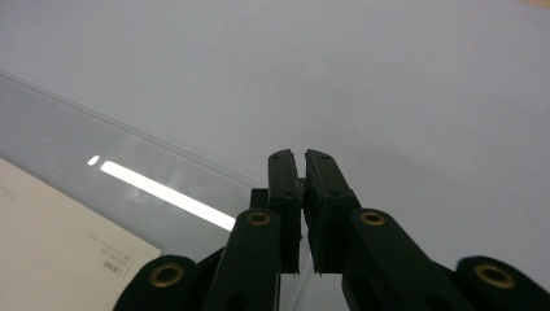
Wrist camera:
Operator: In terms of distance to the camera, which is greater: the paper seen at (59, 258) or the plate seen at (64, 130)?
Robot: plate
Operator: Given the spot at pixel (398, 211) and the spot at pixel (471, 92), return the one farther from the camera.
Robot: spot at pixel (471, 92)
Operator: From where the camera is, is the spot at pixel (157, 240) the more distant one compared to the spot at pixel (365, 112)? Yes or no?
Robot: No.
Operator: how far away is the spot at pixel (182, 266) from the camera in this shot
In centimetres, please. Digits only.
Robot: 5.8
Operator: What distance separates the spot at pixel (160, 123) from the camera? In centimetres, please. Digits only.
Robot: 18.1
